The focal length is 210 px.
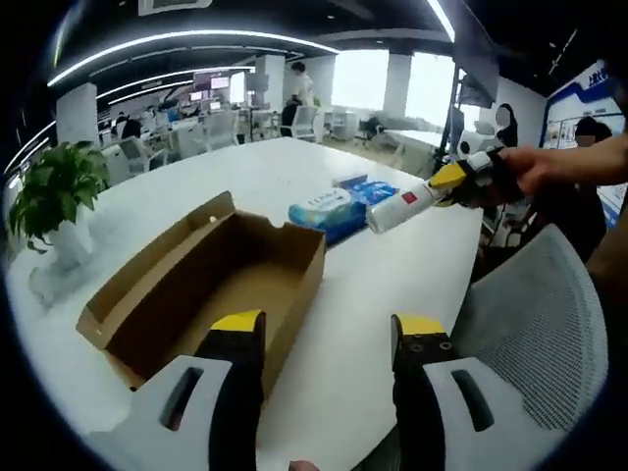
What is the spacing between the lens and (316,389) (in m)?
0.184

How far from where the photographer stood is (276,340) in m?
0.166

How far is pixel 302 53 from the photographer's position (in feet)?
15.394

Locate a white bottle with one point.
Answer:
(397, 209)

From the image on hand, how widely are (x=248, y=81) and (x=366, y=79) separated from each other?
3.169m

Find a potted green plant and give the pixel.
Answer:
[54,192]

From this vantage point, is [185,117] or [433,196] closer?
[433,196]

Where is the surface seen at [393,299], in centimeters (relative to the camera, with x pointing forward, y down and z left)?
(29.9, 11.3, -11.1)

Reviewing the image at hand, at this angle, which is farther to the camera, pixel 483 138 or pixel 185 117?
pixel 185 117

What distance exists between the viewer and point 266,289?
294mm

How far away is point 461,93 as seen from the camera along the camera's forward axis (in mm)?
1239

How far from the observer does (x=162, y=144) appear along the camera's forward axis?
2.132 meters

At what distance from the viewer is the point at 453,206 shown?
60.0 centimetres

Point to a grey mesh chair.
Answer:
[535, 323]

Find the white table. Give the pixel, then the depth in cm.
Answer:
[373,295], 30.4 cm

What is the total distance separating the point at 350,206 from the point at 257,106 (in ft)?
12.738

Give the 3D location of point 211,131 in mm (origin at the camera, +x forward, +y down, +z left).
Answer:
(2124, -1188, 1382)

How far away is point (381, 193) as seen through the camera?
0.485 metres

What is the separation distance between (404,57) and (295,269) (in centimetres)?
573.8

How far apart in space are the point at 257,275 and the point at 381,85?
5.610 m

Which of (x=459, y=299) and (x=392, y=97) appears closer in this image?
(x=459, y=299)

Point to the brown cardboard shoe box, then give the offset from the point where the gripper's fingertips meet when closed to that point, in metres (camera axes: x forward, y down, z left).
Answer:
(212, 280), offset (0.155, 0.030, 0.166)
